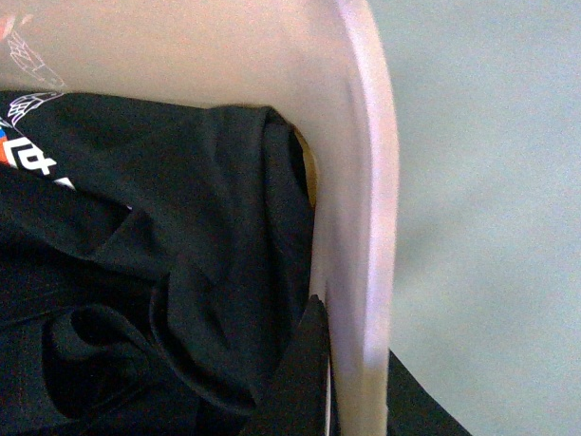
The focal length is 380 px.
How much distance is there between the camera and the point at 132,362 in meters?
0.202

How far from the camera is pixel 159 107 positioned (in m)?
0.199

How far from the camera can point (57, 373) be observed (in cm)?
18.7

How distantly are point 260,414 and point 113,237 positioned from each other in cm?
15.5

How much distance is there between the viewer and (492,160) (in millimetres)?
325

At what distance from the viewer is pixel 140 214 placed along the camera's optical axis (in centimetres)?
18.7

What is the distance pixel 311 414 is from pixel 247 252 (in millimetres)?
116

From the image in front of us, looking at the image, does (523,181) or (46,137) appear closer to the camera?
(46,137)

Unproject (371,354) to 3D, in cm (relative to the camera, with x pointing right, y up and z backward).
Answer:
(1.5, -2.5, -6.8)

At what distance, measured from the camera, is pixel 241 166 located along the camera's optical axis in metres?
0.177

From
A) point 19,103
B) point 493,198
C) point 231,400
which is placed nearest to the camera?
point 231,400

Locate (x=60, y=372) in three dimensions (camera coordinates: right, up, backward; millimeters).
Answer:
(-117, -79, -189)

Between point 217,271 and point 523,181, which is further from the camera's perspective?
point 523,181

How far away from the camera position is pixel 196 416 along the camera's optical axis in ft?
0.654

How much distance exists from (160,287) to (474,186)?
0.876 feet

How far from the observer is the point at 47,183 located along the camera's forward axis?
205mm

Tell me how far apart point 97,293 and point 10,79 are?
134 mm

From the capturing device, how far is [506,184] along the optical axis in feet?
1.062

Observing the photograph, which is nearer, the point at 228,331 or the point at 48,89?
the point at 228,331

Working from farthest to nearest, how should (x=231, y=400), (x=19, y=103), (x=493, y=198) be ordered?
(x=493, y=198)
(x=19, y=103)
(x=231, y=400)

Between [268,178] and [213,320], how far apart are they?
2.80 inches

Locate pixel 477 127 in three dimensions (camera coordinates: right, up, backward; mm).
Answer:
(162, 78, -327)

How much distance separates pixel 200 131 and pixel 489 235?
25.8 centimetres
